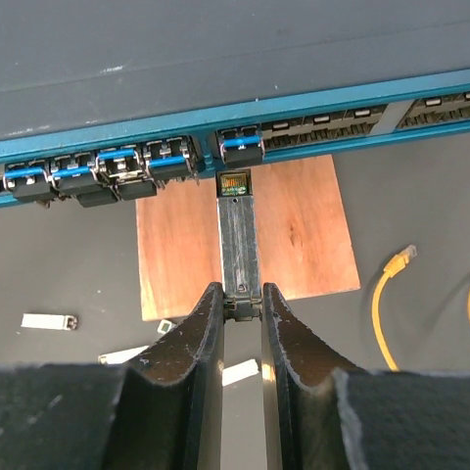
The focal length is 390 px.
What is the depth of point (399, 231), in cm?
40.7
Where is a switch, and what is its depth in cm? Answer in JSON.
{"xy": [236, 59], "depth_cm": 11.6}
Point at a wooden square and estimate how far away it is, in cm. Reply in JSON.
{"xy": [305, 235], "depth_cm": 40.1}
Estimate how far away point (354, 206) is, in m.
0.416
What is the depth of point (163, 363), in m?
0.074
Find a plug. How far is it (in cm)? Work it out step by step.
Pixel: (237, 230)
Edge pixels: (221, 247), (257, 244)
Apparent size = √((257 - 221)² + (247 - 244)²) = 36 px
True size ≈ 1.3 cm
Distance = focal length × true size / apparent size = 390 × 1.3 / 36 = 14.1 cm
